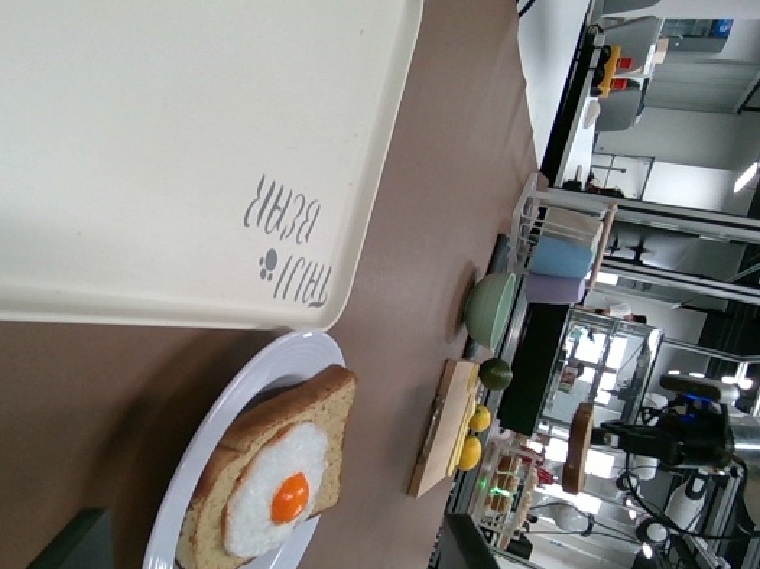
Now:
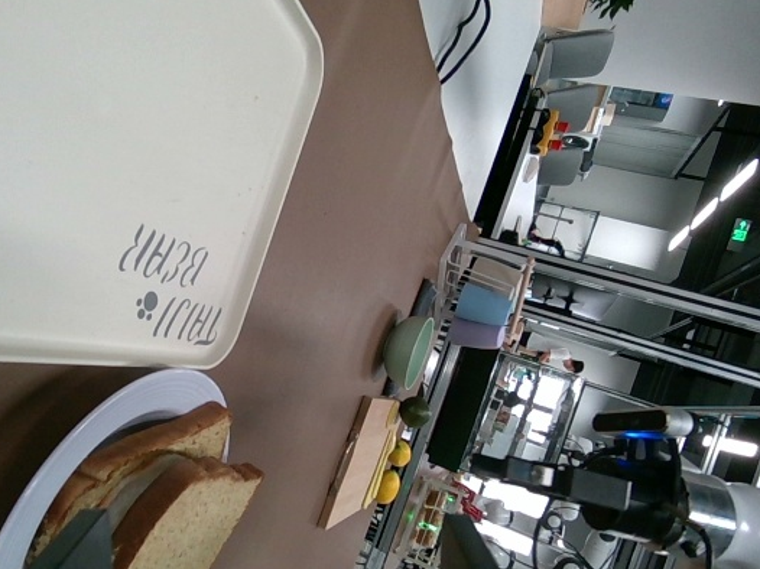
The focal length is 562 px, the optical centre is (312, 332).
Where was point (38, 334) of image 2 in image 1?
[175, 296]
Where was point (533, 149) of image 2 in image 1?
[594, 91]
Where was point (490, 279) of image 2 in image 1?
[567, 229]
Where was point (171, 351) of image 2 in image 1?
[290, 313]
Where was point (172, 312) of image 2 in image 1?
[290, 272]
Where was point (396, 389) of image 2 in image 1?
[476, 351]
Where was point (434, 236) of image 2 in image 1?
[508, 187]
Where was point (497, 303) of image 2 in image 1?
[576, 255]
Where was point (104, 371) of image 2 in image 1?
[234, 335]
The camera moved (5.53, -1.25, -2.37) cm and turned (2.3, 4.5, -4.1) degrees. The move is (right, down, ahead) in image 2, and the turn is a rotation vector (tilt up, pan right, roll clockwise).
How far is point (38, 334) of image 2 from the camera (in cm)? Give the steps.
In image 1: (175, 296)
Lens distortion: small
Without the rotation = (175, 296) rotated by (-2.3, -4.5, 4.1) degrees = (130, 307)
Disparity in x = 130 - 38 = 92 px
Pixels from centre = 130 - 312 = -182 px
Depth = (focal length * move right - pixels from centre * move ahead) / disparity = (562 * 5.53 - (-182) * (-2.37)) / 92 = (3107.86 - 431.34) / 92 = 2676.52 / 92 = 29.1 cm
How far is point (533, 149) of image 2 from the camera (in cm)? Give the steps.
In image 1: (594, 91)
Lens distortion: small
Without the rotation = (594, 91) rotated by (-2.3, -4.5, 4.1) degrees = (552, 143)
Disparity in x = 552 - 533 = 19 px
Pixels from centre = 552 - 312 = 240 px
Depth = (focal length * move right - pixels from centre * move ahead) / disparity = (562 * 5.53 - 240 * (-2.37)) / 19 = (3107.86 - (-568.8)) / 19 = 3676.66 / 19 = 193.5 cm
